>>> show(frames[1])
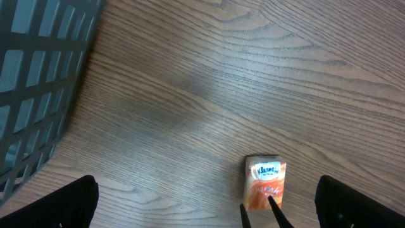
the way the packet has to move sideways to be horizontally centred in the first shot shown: left.
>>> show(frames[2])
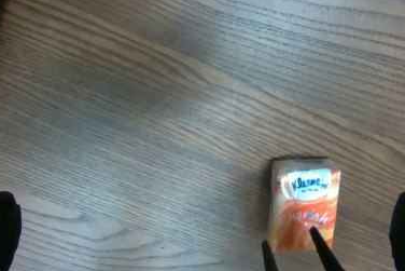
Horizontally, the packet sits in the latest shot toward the right.
